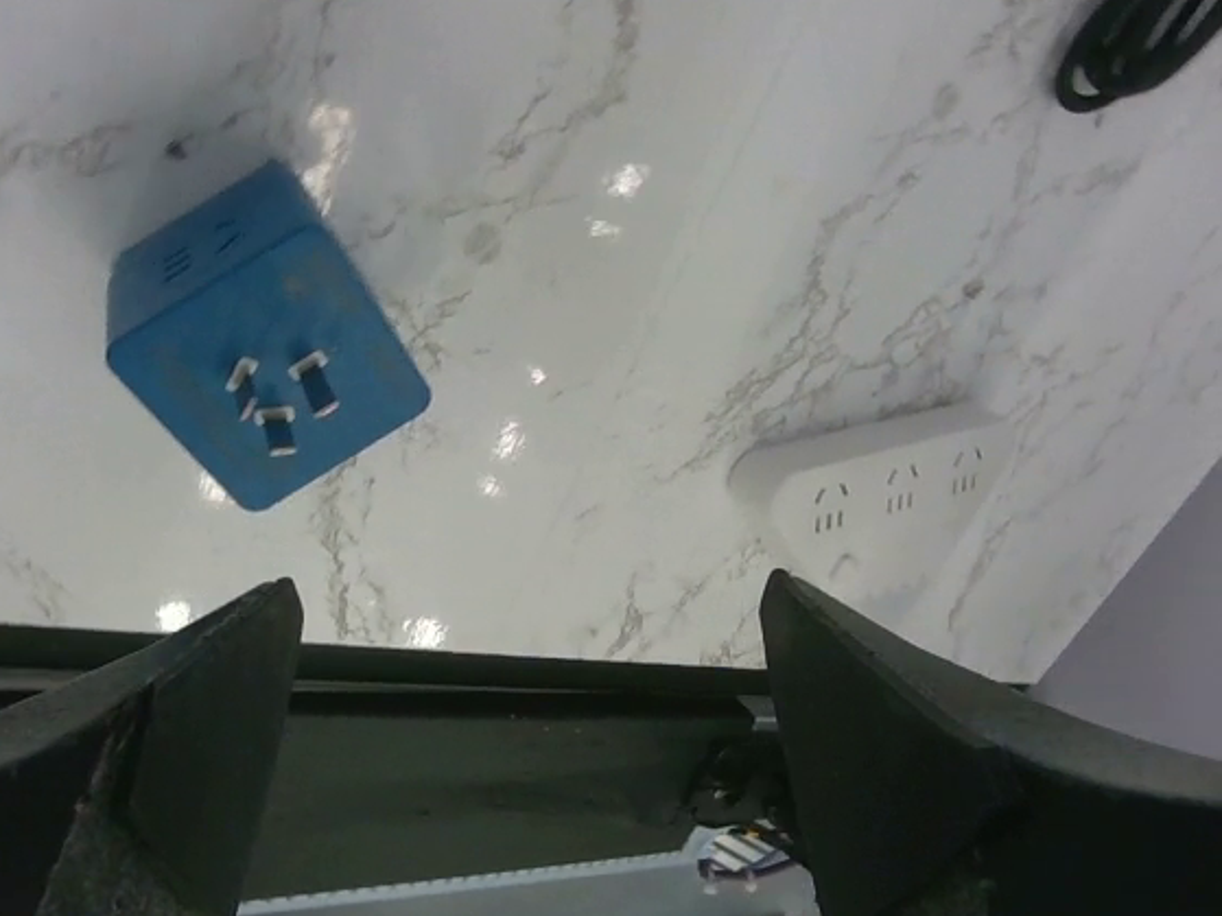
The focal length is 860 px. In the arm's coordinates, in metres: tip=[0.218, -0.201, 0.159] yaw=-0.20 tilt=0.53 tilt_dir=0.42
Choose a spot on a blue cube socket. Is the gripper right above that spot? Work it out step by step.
Blue cube socket: at (252, 339)
Going straight down, the gripper lands at: (371, 385)
Gap right in the picture ~ -0.027 m
Gap up in the picture ~ 0.017 m
Picture right, in the arm's axes = (cos(yaw), sin(yaw)) = (cos(-0.20), sin(-0.20)) = (0.980, -0.199)
Picture up, in the arm's axes = (-sin(yaw), cos(yaw)) = (0.199, 0.980)
Move = gap right * picture right + gap up * picture up = -0.027 * (0.980, -0.199) + 0.017 * (0.199, 0.980) = (-0.023, 0.022) m
Target = tip + move = (0.218, -0.201) + (-0.023, 0.022) = (0.195, -0.179) m
Distance to move = sqrt((-0.023)**2 + 0.022**2) = 0.032 m
Lined up (within 0.02 m)? 0.032 >= 0.02, so no
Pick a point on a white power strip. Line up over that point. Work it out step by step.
White power strip: at (868, 503)
Going straight down, the gripper lands at: (371, 385)
Gap right in the picture ~ 0.226 m
Gap up in the picture ~ -0.119 m
Picture right, in the arm's axes = (cos(yaw), sin(yaw)) = (cos(-0.20), sin(-0.20)) = (0.980, -0.199)
Picture up, in the arm's axes = (-sin(yaw), cos(yaw)) = (0.199, 0.980)
Move = gap right * picture right + gap up * picture up = 0.226 * (0.980, -0.199) + (-0.119) * (0.199, 0.980) = (0.198, -0.162) m
Target = tip + move = (0.218, -0.201) + (0.198, -0.162) = (0.416, -0.363) m
Distance to move = sqrt(0.198**2 + (-0.162)**2) = 0.256 m
Lined up before the move (within 0.02 m)? 0.256 >= 0.02, so no
